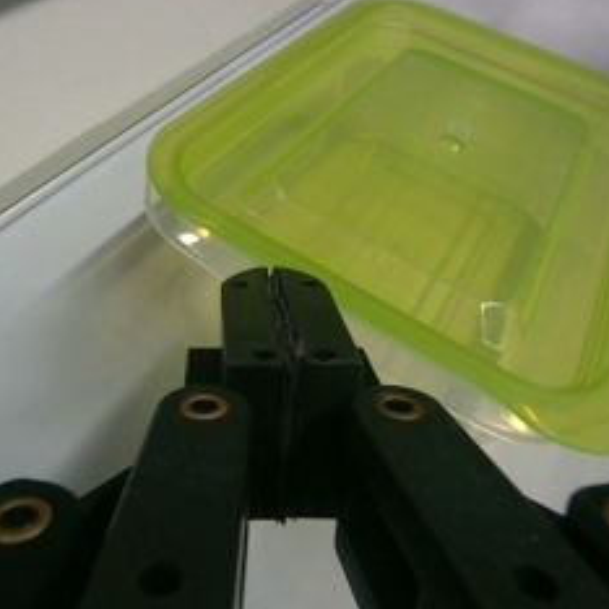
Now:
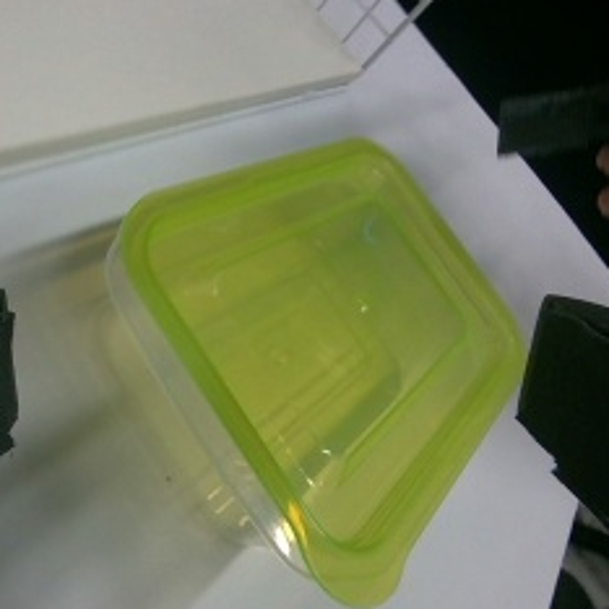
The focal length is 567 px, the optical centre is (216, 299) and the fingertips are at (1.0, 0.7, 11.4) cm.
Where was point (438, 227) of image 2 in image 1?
[494, 39]
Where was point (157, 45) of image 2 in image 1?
[156, 24]
